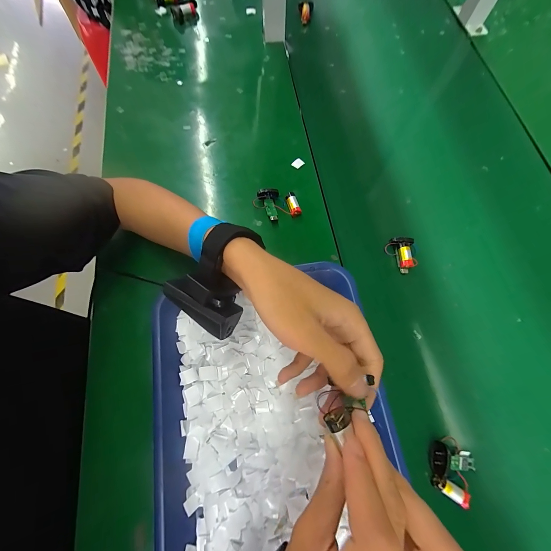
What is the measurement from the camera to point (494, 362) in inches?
21.40

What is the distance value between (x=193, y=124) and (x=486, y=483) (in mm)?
838

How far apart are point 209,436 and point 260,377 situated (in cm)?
8.2

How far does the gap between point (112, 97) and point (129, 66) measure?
84 mm

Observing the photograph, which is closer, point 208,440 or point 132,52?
point 208,440

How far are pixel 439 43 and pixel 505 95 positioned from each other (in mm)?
200

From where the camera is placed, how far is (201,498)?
0.888ft

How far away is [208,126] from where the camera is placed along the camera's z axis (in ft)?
1.485

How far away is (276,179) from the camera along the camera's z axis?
42.9 centimetres

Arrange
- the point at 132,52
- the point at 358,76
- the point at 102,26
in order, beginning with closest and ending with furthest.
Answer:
the point at 132,52
the point at 358,76
the point at 102,26

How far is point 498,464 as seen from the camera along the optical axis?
19.06 inches

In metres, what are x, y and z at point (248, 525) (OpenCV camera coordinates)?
(-0.027, 0.252, 0.263)

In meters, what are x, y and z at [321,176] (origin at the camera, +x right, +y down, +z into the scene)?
(0.135, -0.287, 0.759)

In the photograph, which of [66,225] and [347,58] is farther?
[347,58]

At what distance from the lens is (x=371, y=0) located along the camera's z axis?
60.1cm

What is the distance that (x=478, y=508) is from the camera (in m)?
0.462

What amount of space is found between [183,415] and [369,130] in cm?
70.7

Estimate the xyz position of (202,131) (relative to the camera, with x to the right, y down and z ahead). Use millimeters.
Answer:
(-125, -247, 448)

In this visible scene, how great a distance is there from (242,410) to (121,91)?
1.863ft

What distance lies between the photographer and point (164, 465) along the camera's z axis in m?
0.258

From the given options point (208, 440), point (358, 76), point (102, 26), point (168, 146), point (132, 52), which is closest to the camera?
point (208, 440)

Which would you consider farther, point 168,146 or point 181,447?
point 168,146

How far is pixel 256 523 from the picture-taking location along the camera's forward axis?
0.866 ft
